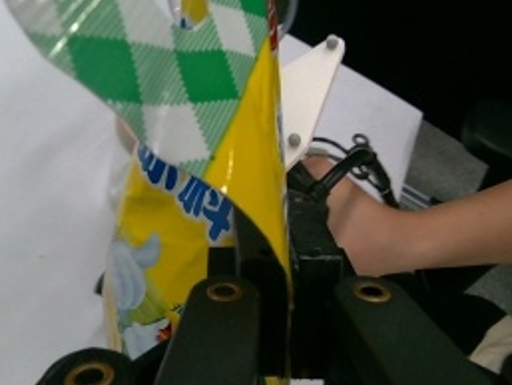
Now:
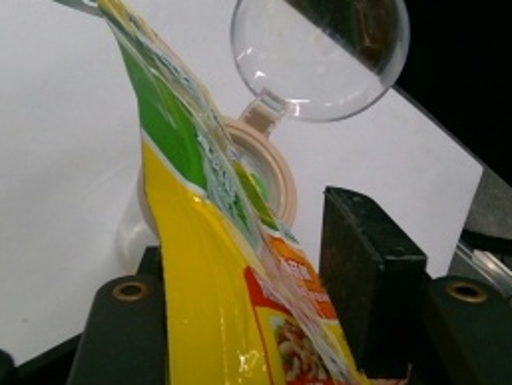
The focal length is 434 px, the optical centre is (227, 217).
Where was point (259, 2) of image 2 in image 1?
out of view
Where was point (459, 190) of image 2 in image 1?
[397, 131]
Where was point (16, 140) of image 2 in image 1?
[15, 127]
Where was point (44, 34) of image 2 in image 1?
[26, 48]
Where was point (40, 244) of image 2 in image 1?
[45, 201]
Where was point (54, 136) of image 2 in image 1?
[45, 122]
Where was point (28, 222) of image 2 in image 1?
[33, 186]
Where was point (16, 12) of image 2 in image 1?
[1, 34]
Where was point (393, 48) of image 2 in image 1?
out of view
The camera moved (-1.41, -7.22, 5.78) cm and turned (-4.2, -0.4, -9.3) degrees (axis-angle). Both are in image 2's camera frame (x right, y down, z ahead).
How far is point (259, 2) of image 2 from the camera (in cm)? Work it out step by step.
Match in image 1: out of view, so can't triangulate
Depth ≈ 19.5 cm
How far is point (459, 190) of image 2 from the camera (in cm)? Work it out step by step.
Match in image 1: (397, 131)
Lens distortion: small
Without the rotation = (397, 131) rotated by (4.2, 0.4, 9.3) degrees = (418, 127)
Parallax in y = 127 - 190 = -63 px
Pixels from centre = 127 - 217 = -90 px
Depth = (focal length * move down - pixels from centre * move ahead) / parallax = (434 * (-7.22) - (-90) * 5.78) / (-63) = (-3133.48 - (-520.2)) / (-63) = -2613.28 / (-63) = 41.5 cm
